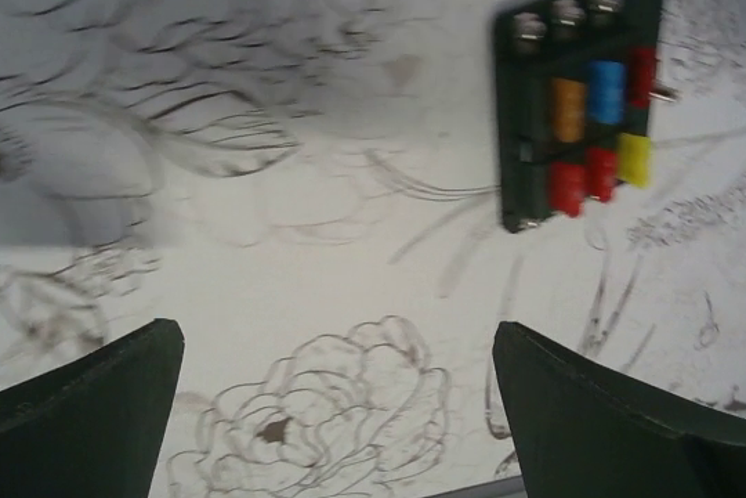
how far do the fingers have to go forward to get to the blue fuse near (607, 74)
about 72 mm
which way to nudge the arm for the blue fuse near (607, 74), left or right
right
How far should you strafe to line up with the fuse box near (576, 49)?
81 mm to the right
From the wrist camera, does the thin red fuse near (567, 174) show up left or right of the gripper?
right
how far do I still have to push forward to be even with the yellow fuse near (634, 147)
about 69 mm
